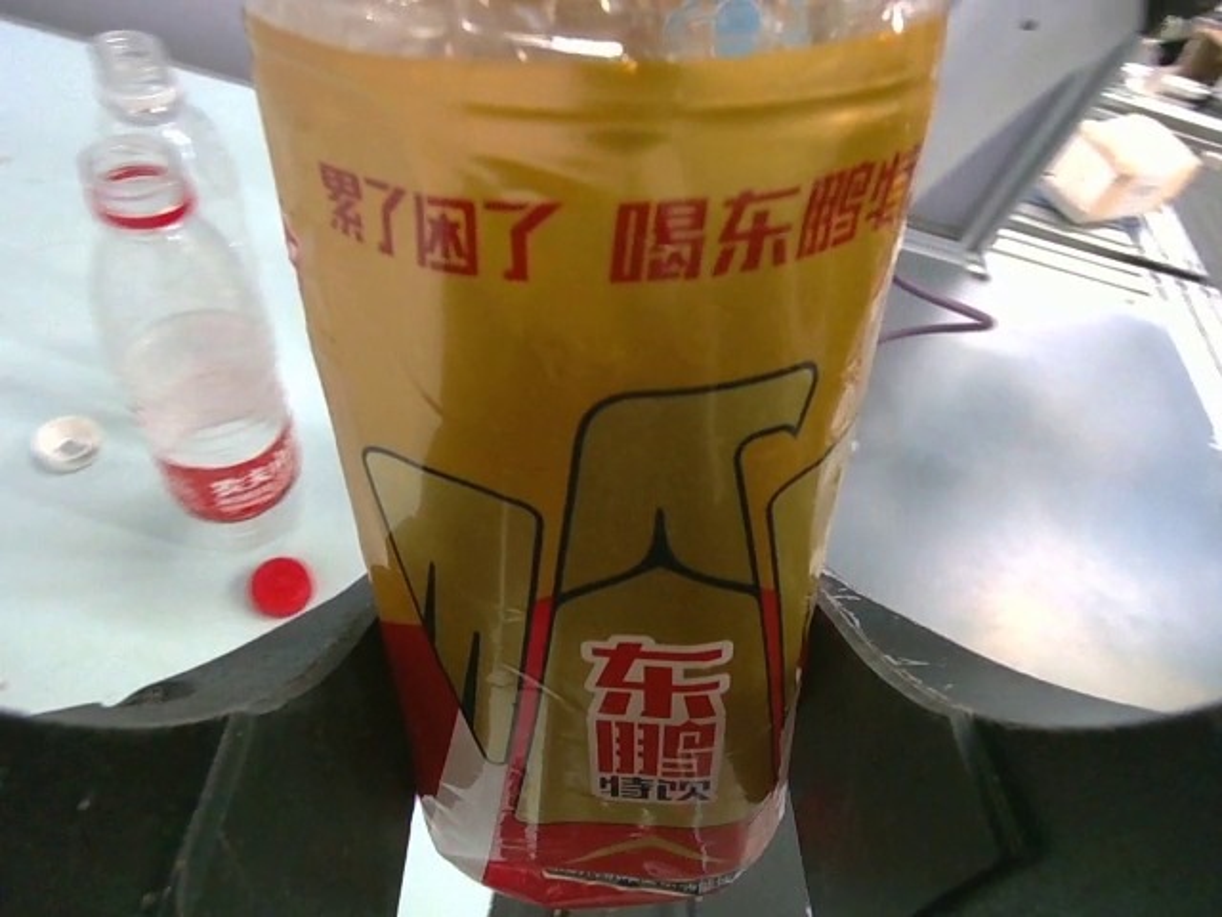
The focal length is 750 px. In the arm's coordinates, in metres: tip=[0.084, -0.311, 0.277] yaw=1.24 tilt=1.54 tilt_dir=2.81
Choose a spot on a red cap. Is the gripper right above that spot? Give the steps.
Red cap: at (281, 583)
Where the gripper would land: (506, 834)
Gap right in the image ~ -0.130 m
Gap up in the image ~ 0.115 m
Image right, in the arm's axes = (cos(yaw), sin(yaw)) = (cos(1.24), sin(1.24)) = (0.325, 0.946)
Image up, in the arm's axes = (-sin(yaw), cos(yaw)) = (-0.946, 0.325)
Move = gap right * image right + gap up * image up = -0.130 * (0.325, 0.946) + 0.115 * (-0.946, 0.325) = (-0.151, -0.086) m
New position = tip + move = (0.084, -0.311) + (-0.151, -0.086) = (-0.067, -0.397) m
Distance to move = sqrt((-0.151)**2 + (-0.086)**2) = 0.174 m
Lined up (within 0.02 m)? 0.174 >= 0.02, so no
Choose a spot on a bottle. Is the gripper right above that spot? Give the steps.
Bottle: at (184, 329)
Where the gripper would land: (506, 834)
Gap right in the image ~ -0.152 m
Gap up in the image ~ 0.143 m
Image right, in the arm's axes = (cos(yaw), sin(yaw)) = (cos(1.24), sin(1.24)) = (0.325, 0.946)
Image up, in the arm's axes = (-sin(yaw), cos(yaw)) = (-0.946, 0.325)
Move = gap right * image right + gap up * image up = -0.152 * (0.325, 0.946) + 0.143 * (-0.946, 0.325) = (-0.185, -0.097) m
New position = tip + move = (0.084, -0.311) + (-0.185, -0.097) = (-0.101, -0.408) m
Distance to move = sqrt((-0.185)**2 + (-0.097)**2) = 0.209 m
Lined up (within 0.02 m)? 0.209 >= 0.02, so no
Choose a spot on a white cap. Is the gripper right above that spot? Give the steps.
White cap: at (65, 444)
Where the gripper would land: (506, 834)
Gap right in the image ~ -0.270 m
Gap up in the image ~ 0.191 m
Image right, in the arm's axes = (cos(yaw), sin(yaw)) = (cos(1.24), sin(1.24)) = (0.325, 0.946)
Image up, in the arm's axes = (-sin(yaw), cos(yaw)) = (-0.946, 0.325)
Move = gap right * image right + gap up * image up = -0.270 * (0.325, 0.946) + 0.191 * (-0.946, 0.325) = (-0.268, -0.193) m
New position = tip + move = (0.084, -0.311) + (-0.268, -0.193) = (-0.184, -0.504) m
Distance to move = sqrt((-0.268)**2 + (-0.193)**2) = 0.330 m
Lined up (within 0.02 m)? 0.330 >= 0.02, so no
